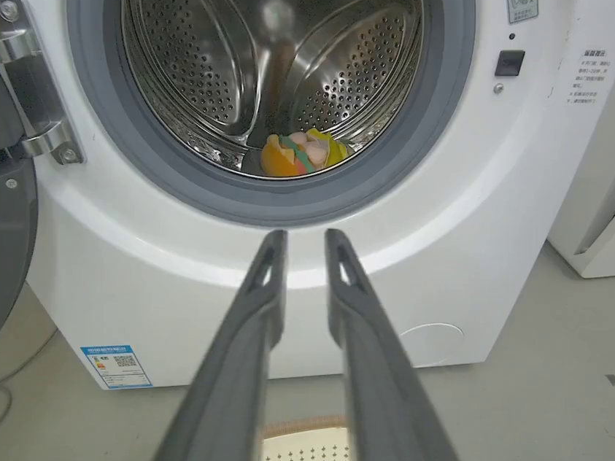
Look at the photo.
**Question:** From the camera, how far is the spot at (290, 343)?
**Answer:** 50.9 centimetres

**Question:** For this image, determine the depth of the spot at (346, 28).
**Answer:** 62.8 centimetres

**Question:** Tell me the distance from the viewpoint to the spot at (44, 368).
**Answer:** 63.0 centimetres

